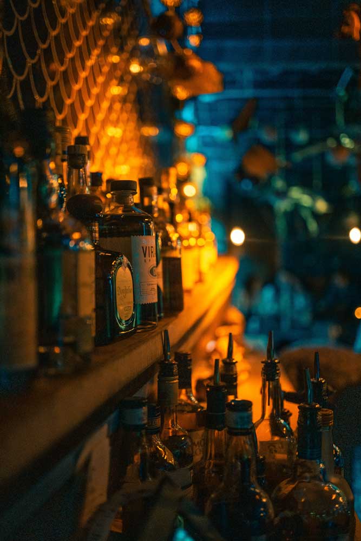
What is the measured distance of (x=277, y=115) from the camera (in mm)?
6090

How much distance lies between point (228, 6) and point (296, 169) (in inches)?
96.8

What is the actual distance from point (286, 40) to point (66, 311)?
171 inches

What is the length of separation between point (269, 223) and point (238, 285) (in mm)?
818

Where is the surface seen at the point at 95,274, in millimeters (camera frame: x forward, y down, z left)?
(784, 5, 119)

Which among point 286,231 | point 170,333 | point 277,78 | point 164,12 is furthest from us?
point 286,231

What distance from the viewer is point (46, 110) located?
1.97ft

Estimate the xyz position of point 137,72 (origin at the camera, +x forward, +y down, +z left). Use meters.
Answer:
(2.46, -0.87, 0.19)

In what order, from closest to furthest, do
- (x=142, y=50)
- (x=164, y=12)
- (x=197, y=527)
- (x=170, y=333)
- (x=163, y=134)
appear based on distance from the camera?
(x=197, y=527) → (x=170, y=333) → (x=164, y=12) → (x=142, y=50) → (x=163, y=134)

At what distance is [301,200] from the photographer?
20.4ft

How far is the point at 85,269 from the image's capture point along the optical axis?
606 millimetres

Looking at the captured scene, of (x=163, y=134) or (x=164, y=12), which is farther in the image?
(x=163, y=134)

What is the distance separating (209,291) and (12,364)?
1443mm

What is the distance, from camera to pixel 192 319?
1388mm

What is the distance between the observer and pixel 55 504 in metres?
0.78

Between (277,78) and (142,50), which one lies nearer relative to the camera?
(142,50)

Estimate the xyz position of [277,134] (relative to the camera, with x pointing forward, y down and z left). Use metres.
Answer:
(6.14, -1.49, -1.06)

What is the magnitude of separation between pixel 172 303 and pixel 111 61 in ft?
4.08

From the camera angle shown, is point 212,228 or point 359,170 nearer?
point 359,170

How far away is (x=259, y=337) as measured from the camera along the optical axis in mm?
5633

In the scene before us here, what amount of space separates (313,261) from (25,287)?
5888 millimetres

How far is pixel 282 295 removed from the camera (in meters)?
6.12

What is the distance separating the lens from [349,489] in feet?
2.93
